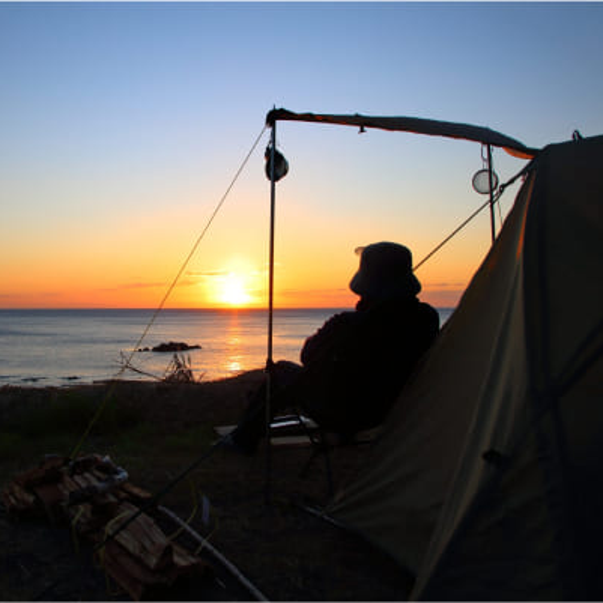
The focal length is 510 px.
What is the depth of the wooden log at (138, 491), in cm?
372.9
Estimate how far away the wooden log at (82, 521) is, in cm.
334.4
